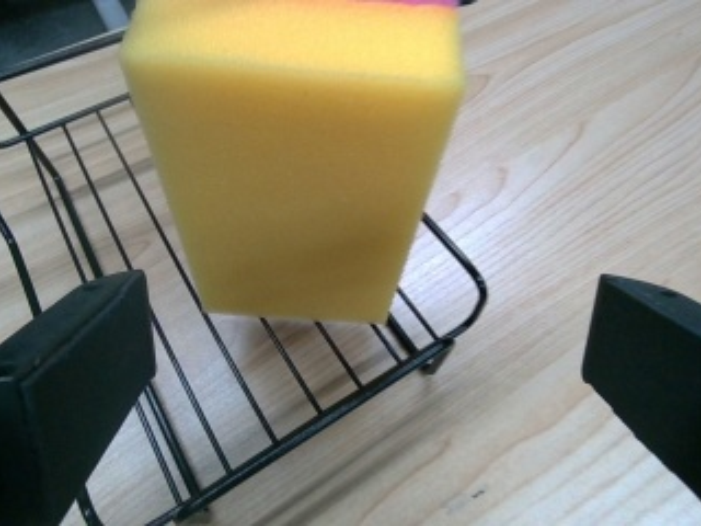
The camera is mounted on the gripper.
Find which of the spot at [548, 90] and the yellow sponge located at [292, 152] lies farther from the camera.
spot at [548, 90]
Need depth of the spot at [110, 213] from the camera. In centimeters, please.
24.2
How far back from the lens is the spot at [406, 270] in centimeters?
23.4
